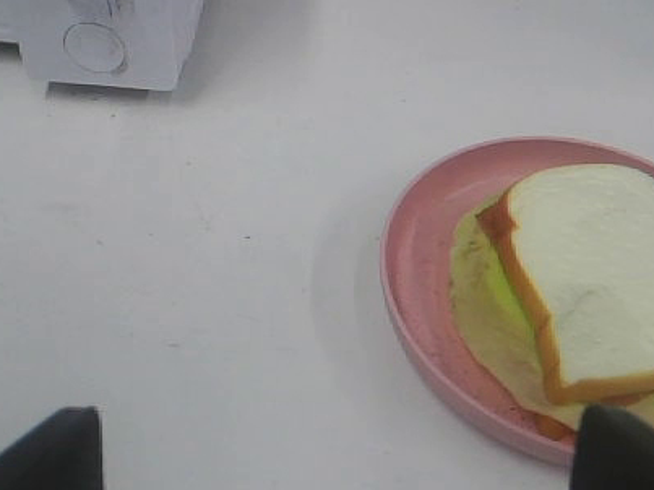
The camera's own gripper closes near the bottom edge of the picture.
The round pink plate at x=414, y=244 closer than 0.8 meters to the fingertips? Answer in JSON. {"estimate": true}
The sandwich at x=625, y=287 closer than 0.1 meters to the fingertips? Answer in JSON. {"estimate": false}
